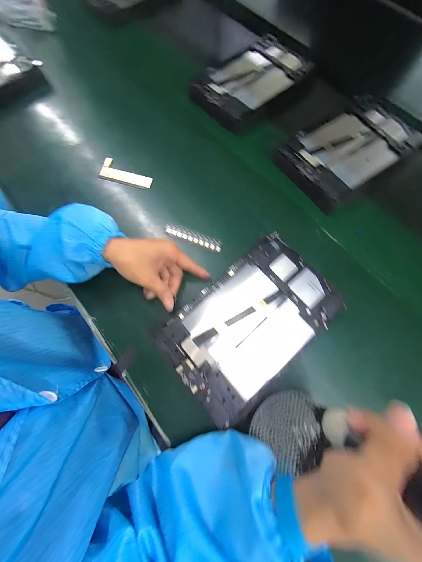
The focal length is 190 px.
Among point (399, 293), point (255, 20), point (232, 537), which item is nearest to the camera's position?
point (232, 537)

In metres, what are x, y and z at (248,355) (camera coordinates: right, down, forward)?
(0.050, 0.099, 0.259)

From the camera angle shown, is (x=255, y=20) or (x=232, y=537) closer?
(x=232, y=537)

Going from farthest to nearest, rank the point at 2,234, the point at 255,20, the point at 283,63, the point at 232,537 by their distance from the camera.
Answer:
1. the point at 255,20
2. the point at 283,63
3. the point at 2,234
4. the point at 232,537

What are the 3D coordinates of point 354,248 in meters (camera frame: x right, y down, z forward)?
(0.247, -0.056, 0.336)

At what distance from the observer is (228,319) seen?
0.273 metres

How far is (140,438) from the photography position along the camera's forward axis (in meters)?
0.324

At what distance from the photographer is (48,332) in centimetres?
26.8

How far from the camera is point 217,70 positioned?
405 millimetres

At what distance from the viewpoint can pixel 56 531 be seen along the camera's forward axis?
174 millimetres

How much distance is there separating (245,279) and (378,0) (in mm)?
878

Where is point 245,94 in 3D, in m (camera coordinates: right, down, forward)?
(0.070, -0.381, 0.397)

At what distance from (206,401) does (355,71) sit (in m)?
1.070

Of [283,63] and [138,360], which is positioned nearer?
[138,360]

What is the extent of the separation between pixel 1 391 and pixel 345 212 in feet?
1.631

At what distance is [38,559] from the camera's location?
6.13 inches

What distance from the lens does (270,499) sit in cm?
17.8

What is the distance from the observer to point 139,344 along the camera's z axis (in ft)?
1.023

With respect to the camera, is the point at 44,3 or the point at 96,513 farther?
the point at 44,3

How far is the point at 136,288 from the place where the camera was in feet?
1.051

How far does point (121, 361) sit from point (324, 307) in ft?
0.983

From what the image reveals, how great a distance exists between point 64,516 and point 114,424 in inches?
4.01

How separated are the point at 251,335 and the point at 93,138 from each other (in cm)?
86.4
